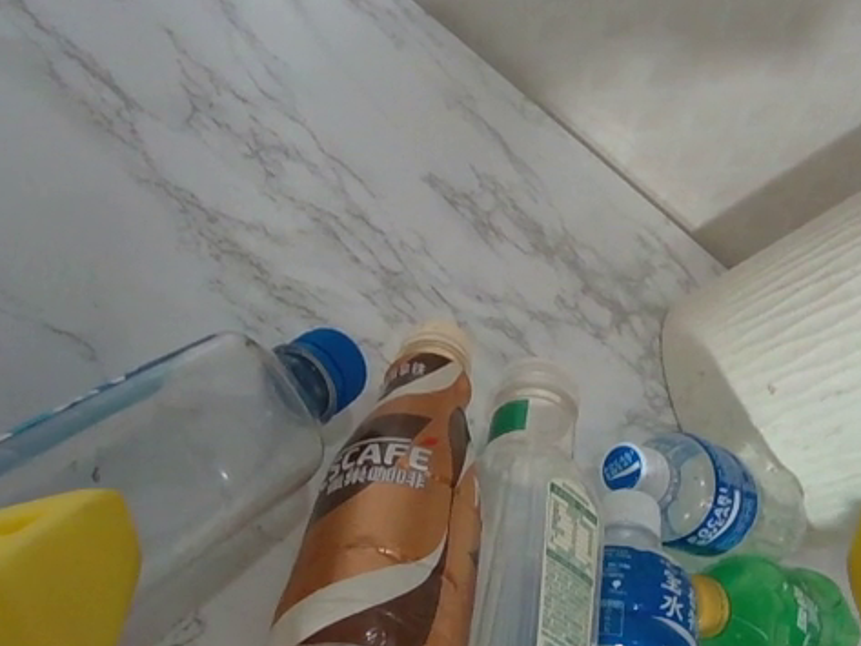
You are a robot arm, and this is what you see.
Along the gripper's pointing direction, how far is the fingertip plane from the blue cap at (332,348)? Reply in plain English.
The blue cap at (332,348) lies ahead of the gripper tips, along the gripper axis, by 14.1 cm.

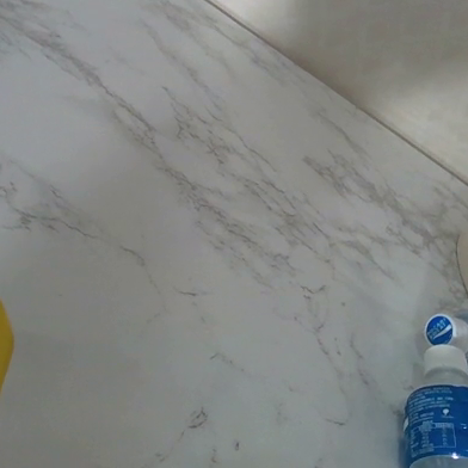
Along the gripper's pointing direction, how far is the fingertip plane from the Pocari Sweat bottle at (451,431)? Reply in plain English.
The Pocari Sweat bottle at (451,431) lies ahead of the gripper tips, along the gripper axis, by 10.7 cm.

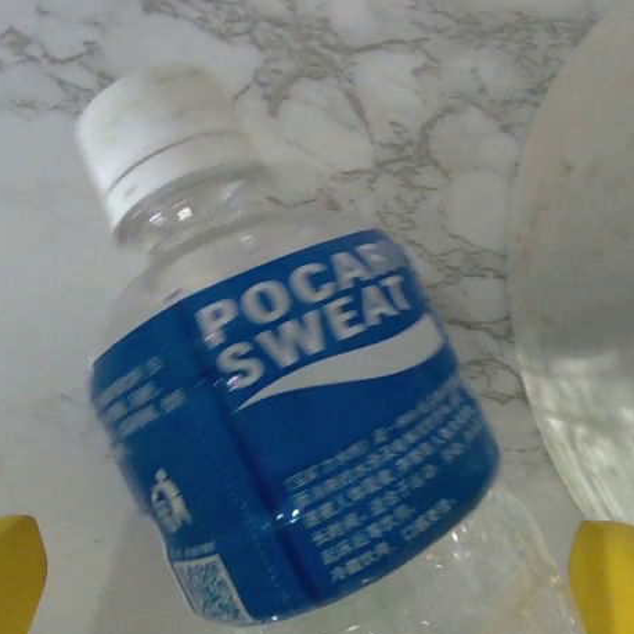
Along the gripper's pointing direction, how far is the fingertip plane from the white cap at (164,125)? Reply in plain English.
The white cap at (164,125) lies ahead of the gripper tips, along the gripper axis, by 7.8 cm.

